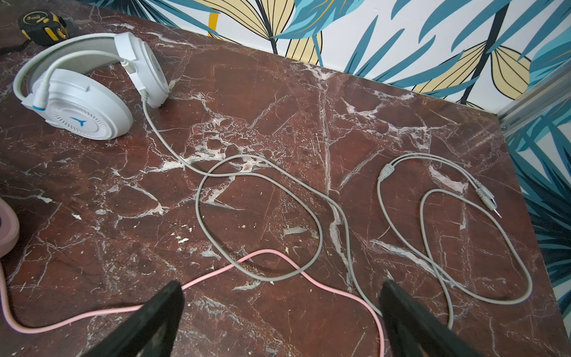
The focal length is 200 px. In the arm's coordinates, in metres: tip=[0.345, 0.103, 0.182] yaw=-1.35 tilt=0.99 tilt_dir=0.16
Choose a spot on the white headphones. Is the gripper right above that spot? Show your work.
White headphones: pixel (78, 106)
Spot straight below the gripper: (265, 295)
Error right in the image ≈ -0.236 m
Error up in the image ≈ 0.187 m
Image right, in the arm's axes = (cos(yaw), sin(yaw)) = (cos(-1.35), sin(-1.35)) = (0.219, -0.976)
Image up, in the arm's axes = (-sin(yaw), cos(yaw)) = (0.976, 0.219)
Move = error right × image right + error up × image up = -0.236 × (0.219, -0.976) + 0.187 × (0.976, 0.219) = (0.131, 0.271) m
New position = tip + move = (0.345, 0.103) + (0.131, 0.271) = (0.476, 0.374) m
Distance to move = √(0.131² + 0.271²) = 0.301 m
Lined up (within 0.02 m)? 0.301 ≥ 0.02, so no
